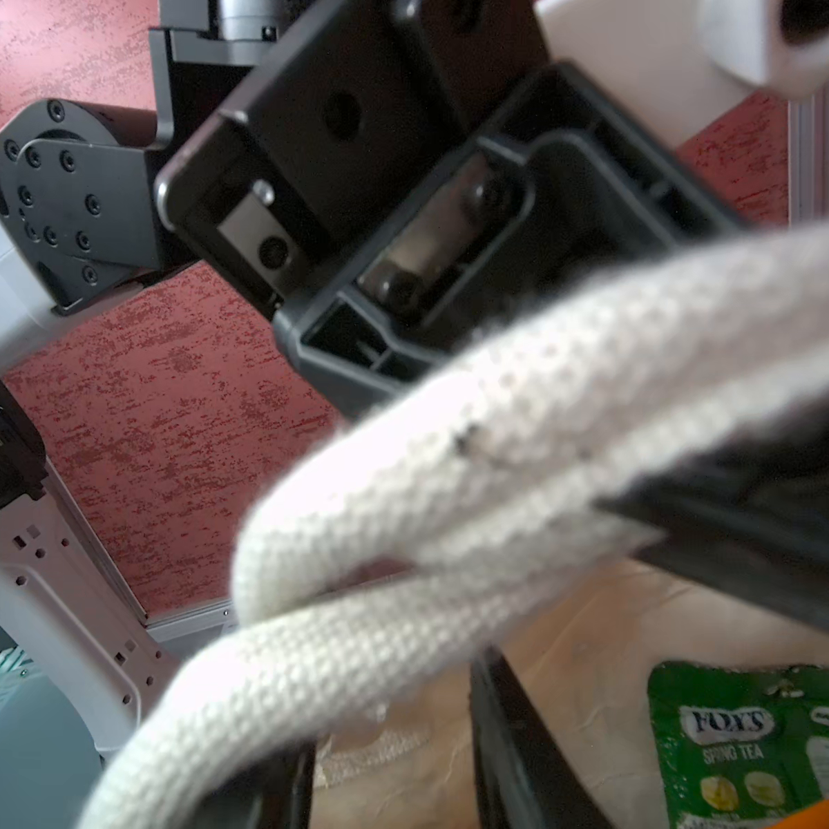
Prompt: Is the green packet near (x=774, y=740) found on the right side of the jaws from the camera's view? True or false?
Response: True.

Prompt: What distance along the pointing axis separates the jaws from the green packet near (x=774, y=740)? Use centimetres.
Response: About 5.7 centimetres.

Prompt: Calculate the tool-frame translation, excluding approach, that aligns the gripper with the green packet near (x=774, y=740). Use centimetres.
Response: Right by 17.2 centimetres, then down by 12.9 centimetres.

